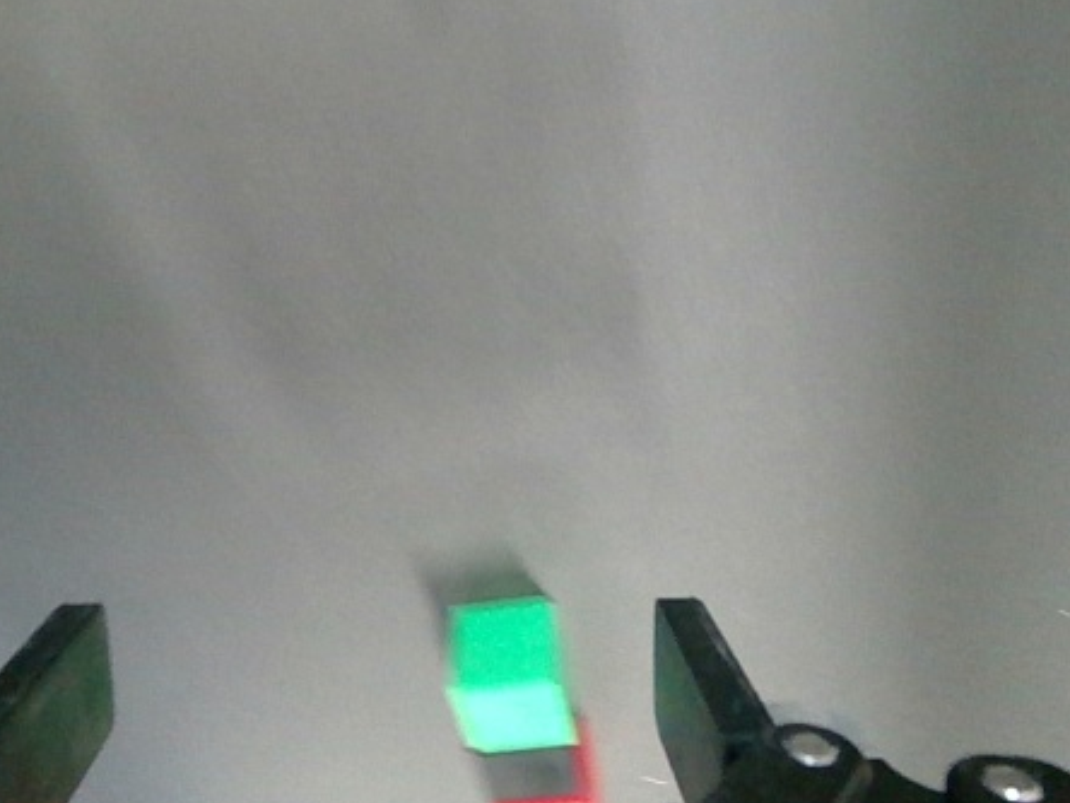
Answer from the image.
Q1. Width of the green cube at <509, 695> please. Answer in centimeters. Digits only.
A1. 3.7

